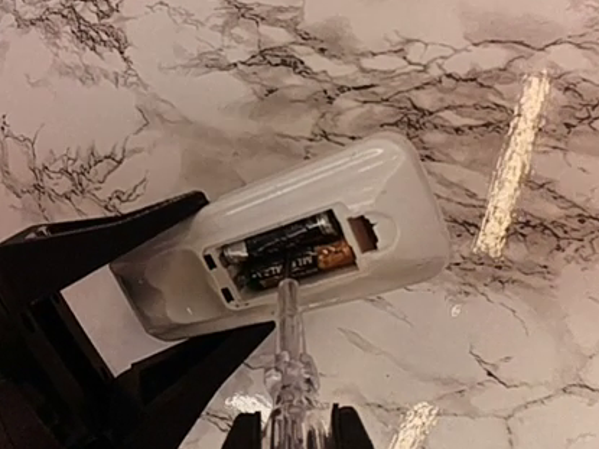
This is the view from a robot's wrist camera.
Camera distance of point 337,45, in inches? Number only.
10
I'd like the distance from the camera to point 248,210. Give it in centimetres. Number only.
16
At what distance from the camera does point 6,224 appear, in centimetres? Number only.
33
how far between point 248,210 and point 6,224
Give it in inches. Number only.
11
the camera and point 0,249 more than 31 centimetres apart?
No.
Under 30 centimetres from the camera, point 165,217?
Yes.
